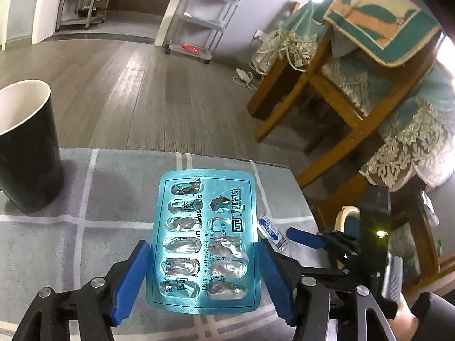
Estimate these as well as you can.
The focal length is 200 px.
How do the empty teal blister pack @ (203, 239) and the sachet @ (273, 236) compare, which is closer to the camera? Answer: empty teal blister pack
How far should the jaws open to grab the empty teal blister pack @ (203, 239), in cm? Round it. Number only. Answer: 7
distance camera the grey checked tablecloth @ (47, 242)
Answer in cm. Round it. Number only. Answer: 15
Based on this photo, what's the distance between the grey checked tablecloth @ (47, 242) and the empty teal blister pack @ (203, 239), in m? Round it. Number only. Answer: 0.16
